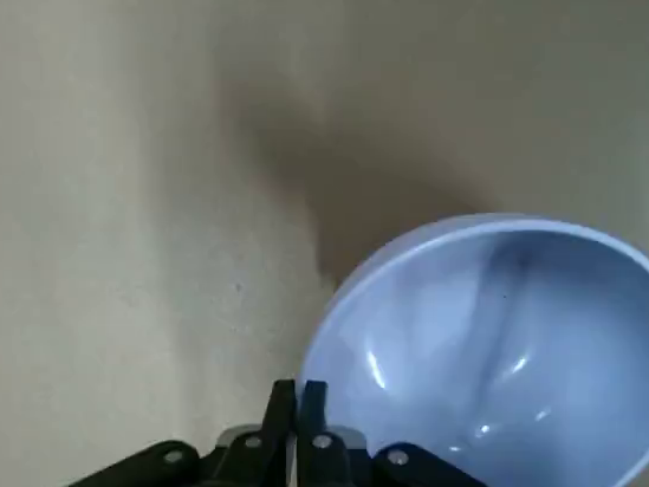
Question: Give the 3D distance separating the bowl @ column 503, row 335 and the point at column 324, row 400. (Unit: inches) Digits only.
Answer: 2.9

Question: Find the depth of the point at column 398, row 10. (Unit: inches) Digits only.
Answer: 6.6

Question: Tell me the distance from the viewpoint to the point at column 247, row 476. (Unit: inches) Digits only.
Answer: 3.7

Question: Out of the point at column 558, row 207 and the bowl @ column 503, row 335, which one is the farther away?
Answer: point at column 558, row 207

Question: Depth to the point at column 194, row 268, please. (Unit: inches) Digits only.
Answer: 7.9

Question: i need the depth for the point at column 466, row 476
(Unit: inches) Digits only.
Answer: 3.7

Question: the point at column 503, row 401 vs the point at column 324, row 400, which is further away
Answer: point at column 503, row 401

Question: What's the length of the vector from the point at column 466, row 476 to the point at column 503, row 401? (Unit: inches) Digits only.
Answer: 3.3

